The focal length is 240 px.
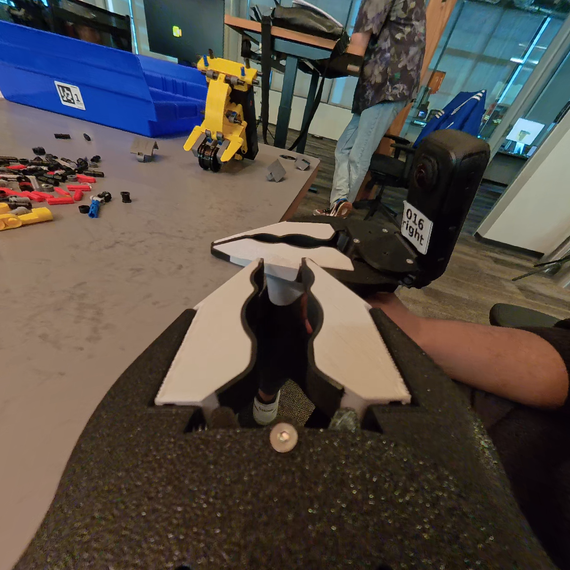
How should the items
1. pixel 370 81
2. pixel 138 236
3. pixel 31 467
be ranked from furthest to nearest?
pixel 370 81, pixel 138 236, pixel 31 467

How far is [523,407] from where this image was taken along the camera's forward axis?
214 mm

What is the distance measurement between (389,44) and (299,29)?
559 mm

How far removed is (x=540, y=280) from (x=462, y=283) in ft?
3.027

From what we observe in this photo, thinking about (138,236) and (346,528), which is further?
(138,236)

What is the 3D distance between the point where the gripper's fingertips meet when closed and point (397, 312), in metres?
0.130

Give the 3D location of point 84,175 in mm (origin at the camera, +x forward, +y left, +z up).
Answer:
(239, 200, 109)

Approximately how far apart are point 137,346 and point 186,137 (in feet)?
1.563

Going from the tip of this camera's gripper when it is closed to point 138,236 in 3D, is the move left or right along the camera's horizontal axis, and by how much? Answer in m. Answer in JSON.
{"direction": "left", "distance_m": 0.110}

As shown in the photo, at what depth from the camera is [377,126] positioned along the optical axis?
1598 millimetres

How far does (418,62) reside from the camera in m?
1.396

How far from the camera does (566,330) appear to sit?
0.235 m

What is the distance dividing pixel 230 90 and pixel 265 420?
0.749 metres

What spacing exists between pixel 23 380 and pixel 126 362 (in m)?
0.034

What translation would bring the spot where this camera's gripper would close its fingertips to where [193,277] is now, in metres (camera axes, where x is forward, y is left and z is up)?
(0.004, 0.060, -0.009)

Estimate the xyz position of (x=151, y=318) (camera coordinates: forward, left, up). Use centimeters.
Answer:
(12.5, 7.0, -1.8)

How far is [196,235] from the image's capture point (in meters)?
0.196

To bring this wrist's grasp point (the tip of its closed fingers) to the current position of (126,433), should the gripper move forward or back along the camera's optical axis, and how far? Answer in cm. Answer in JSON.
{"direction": "back", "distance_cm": 9.7}

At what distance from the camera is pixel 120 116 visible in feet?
1.276

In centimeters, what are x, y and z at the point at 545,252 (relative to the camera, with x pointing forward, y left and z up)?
(236.4, -257.5, 32.4)

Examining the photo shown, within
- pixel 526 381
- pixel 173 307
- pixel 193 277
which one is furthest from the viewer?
pixel 526 381

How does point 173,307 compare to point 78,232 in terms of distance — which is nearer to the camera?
point 173,307

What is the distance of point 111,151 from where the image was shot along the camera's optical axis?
31.5 cm

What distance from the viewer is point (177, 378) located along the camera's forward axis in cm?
6.8

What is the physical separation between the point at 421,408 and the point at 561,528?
17.1 centimetres

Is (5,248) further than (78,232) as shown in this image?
No

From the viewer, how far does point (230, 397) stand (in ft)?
0.221
